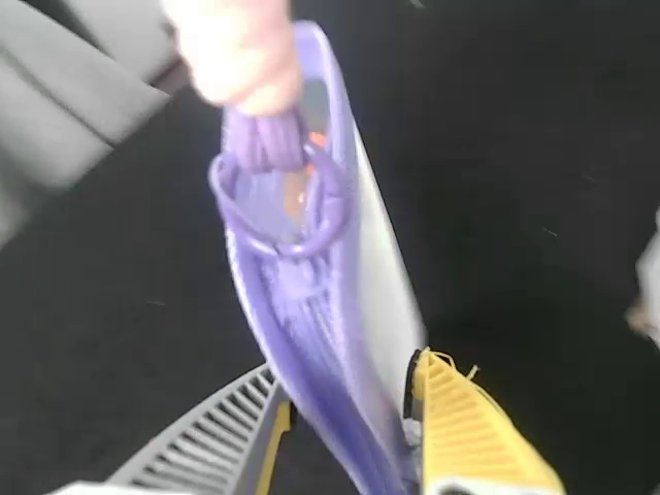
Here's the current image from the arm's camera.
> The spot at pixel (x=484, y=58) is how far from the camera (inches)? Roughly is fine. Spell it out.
Sixteen inches.
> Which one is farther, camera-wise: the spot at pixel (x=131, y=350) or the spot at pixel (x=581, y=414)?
The spot at pixel (x=131, y=350).
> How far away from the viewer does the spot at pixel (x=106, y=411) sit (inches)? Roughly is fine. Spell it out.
Fourteen inches.
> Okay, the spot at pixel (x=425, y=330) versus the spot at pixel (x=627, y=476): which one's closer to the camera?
The spot at pixel (x=627, y=476).
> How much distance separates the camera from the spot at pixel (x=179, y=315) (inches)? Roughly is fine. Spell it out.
Fifteen inches.
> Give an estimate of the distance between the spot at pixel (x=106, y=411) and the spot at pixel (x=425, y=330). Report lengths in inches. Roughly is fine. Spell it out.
Ten inches.
